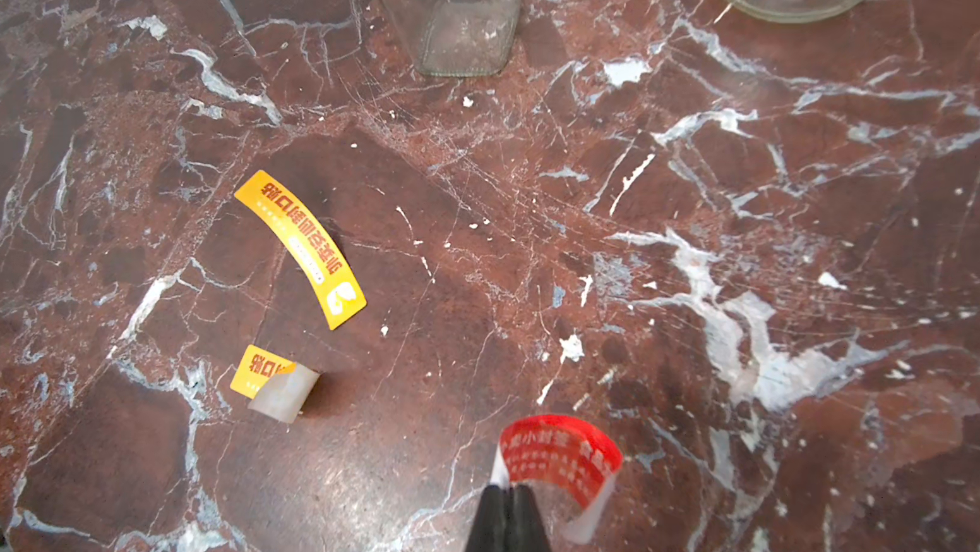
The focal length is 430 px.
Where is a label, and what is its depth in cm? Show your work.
Location: (262, 195)
Edge pixels: (253, 175), (353, 314)
Span in pixels = √((353 - 253)² + (314 - 175)²) = 171 px
True span ≈ 7.4 cm
Depth = focal length · true span / span in pixels = 430 · 7.4 / 171 = 18.6 cm
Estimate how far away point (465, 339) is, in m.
0.180
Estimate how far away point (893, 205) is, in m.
0.157
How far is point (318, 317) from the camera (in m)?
0.200
